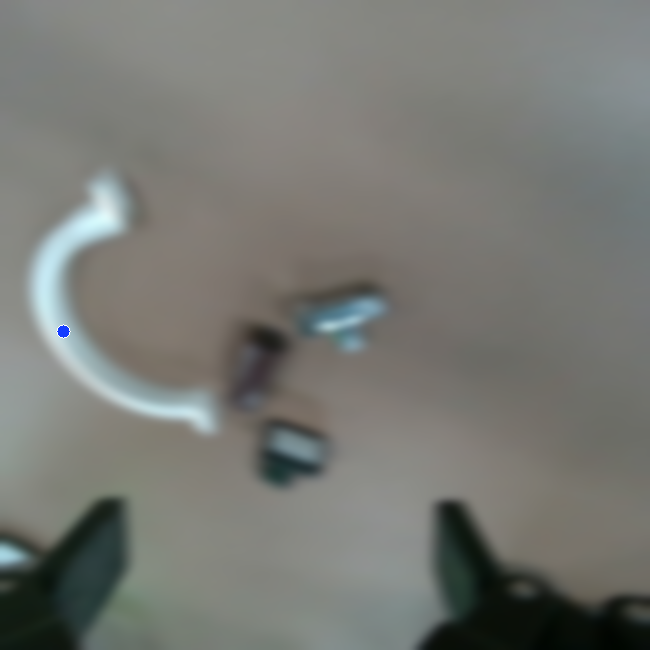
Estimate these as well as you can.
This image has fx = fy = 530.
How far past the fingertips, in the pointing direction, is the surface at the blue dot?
8.4 inches or so.
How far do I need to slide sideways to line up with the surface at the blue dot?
Maybe 6.6 inches left.
